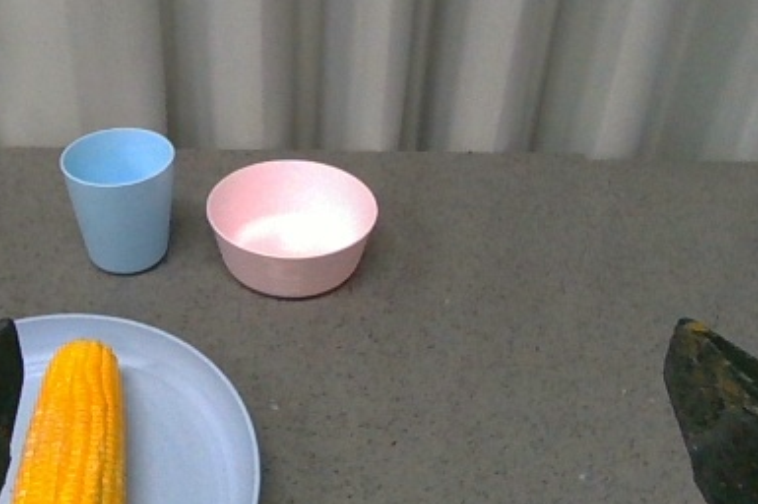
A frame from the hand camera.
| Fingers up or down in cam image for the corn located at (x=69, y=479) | Down |
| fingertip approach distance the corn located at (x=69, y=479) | 0.158m |
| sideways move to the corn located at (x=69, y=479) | Left 0.096m |
